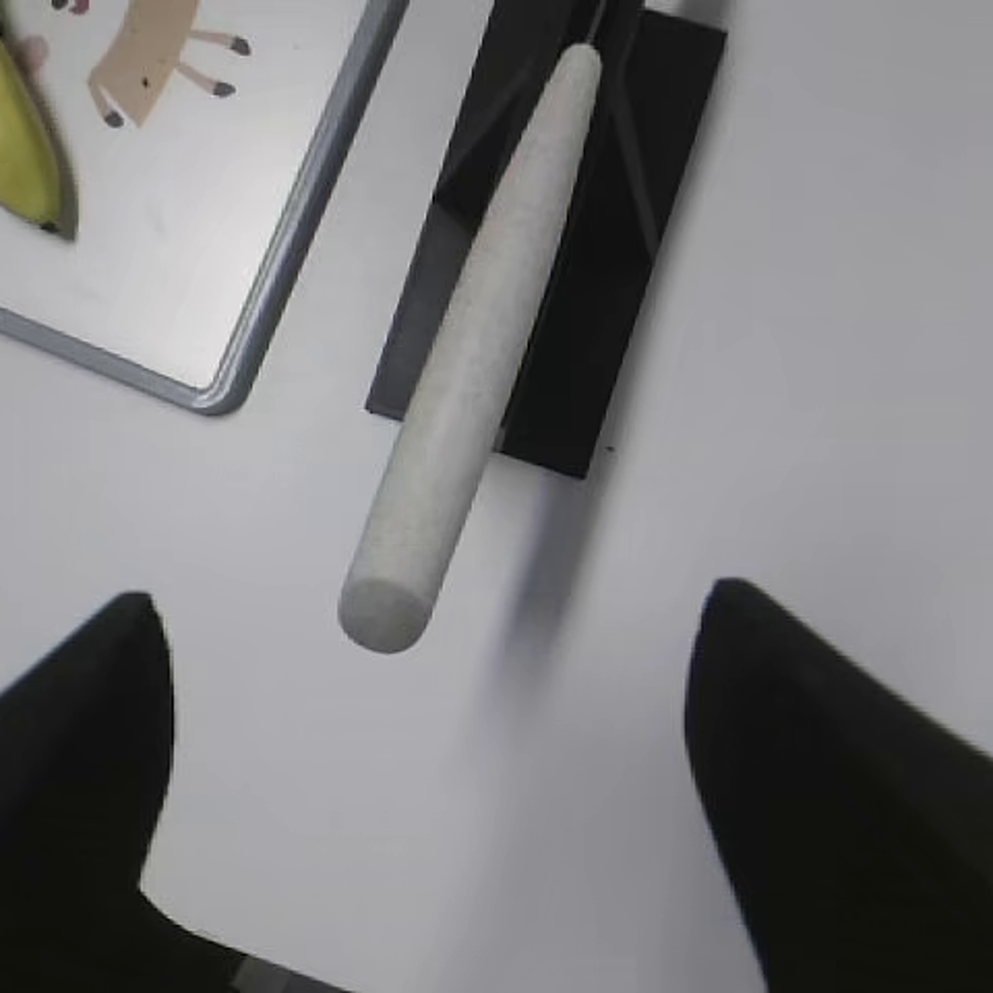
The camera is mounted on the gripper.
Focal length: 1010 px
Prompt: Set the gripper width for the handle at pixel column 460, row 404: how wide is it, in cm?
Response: 1.8 centimeters

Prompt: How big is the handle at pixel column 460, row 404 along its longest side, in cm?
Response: 13.1 centimeters

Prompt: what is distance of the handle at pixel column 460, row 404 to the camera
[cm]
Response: 19.9 centimeters

